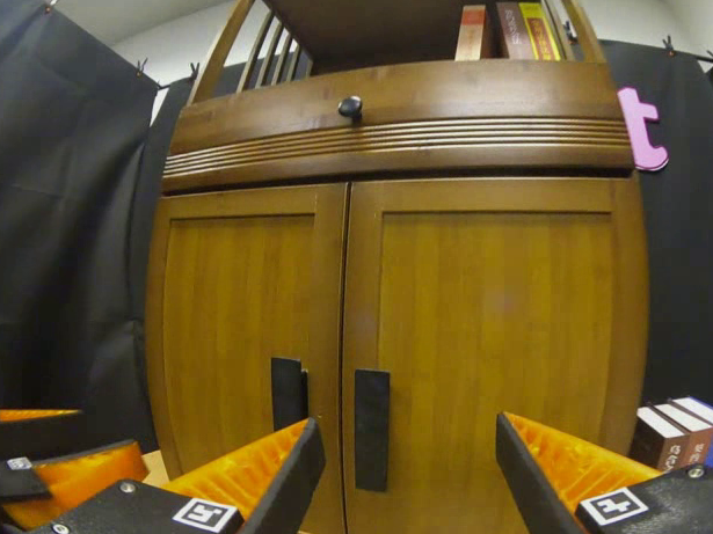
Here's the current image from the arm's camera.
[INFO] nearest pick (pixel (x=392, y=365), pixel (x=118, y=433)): Pixel (x=392, y=365)
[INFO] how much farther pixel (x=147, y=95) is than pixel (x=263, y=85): 49 cm
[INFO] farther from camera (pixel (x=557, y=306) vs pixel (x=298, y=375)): Pixel (x=298, y=375)
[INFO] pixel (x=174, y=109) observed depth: 118 cm
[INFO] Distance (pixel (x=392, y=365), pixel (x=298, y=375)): 9 cm
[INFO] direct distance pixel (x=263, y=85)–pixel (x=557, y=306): 73 cm
